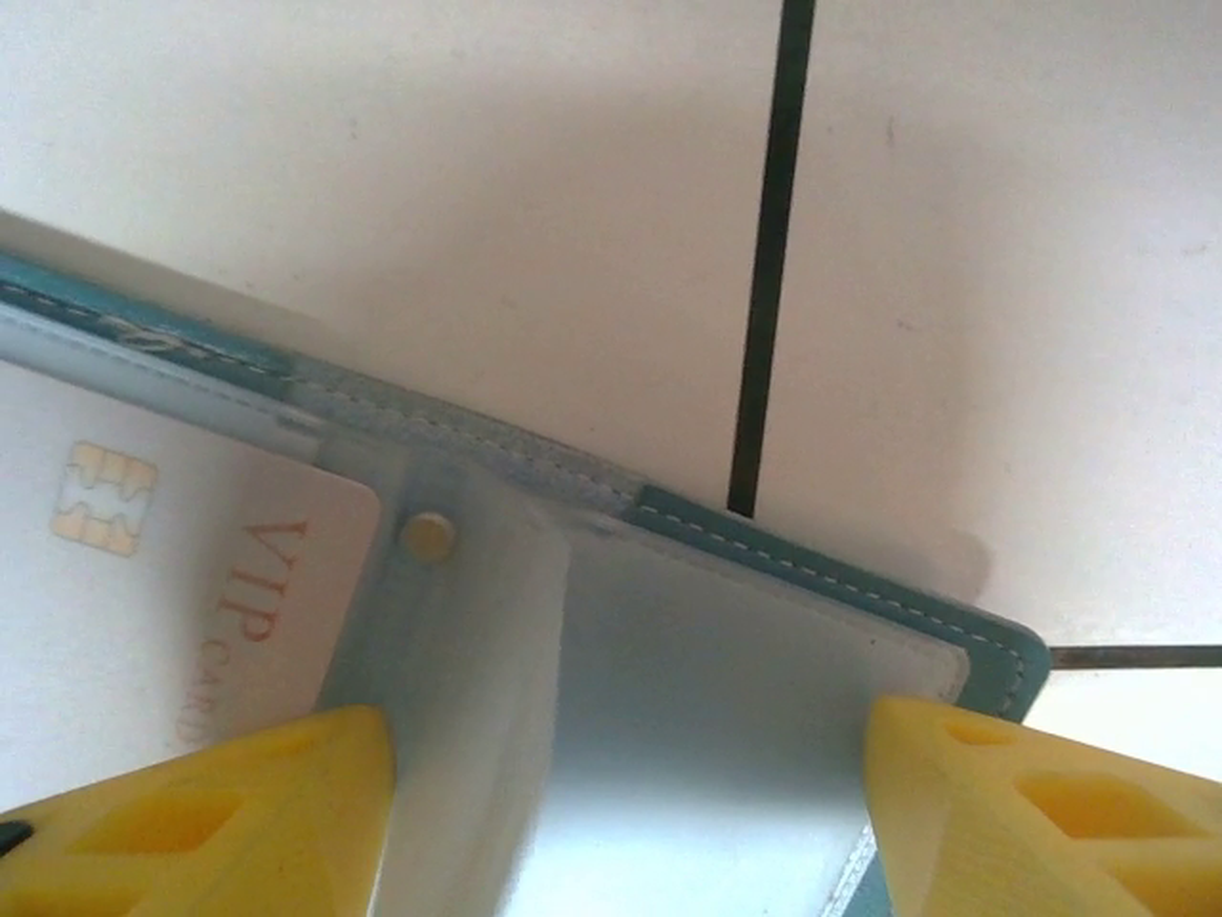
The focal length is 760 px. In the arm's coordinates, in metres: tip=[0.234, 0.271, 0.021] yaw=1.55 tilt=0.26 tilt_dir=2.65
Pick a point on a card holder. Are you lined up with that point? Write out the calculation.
Card holder: at (841, 574)
Where the gripper would land: (624, 734)
Error right in the image ~ 0.029 m
Error up in the image ~ 0.019 m
Image right, in the arm's axes = (cos(yaw), sin(yaw)) = (cos(1.55), sin(1.55)) = (0.021, 1.000)
Image up, in the arm's axes = (-sin(yaw), cos(yaw)) = (-1.000, 0.021)
Move = error right * image right + error up * image up = 0.029 * (0.021, 1.000) + 0.019 * (-1.000, 0.021) = (-0.018, 0.029) m
Target = tip + move = (0.234, 0.271) + (-0.018, 0.029) = (0.216, 0.300) m
Distance to move = sqrt((-0.018)**2 + 0.029**2) = 0.034 m
Lined up (within 0.02 m)? 0.034 >= 0.02, so no
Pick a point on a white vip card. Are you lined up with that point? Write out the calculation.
White vip card: at (172, 574)
Where the gripper would land: (624, 734)
Error right in the image ~ -0.052 m
Error up in the image ~ 0.024 m
Image right, in the arm's axes = (cos(yaw), sin(yaw)) = (cos(1.55), sin(1.55)) = (0.021, 1.000)
Image up, in the arm's axes = (-sin(yaw), cos(yaw)) = (-1.000, 0.021)
Move = error right * image right + error up * image up = -0.052 * (0.021, 1.000) + 0.024 * (-1.000, 0.021) = (-0.025, -0.051) m
Target = tip + move = (0.234, 0.271) + (-0.025, -0.051) = (0.209, 0.220) m
Distance to move = sqrt((-0.025)**2 + (-0.051)**2) = 0.057 m
Lined up (within 0.02 m)? 0.057 >= 0.02, so no
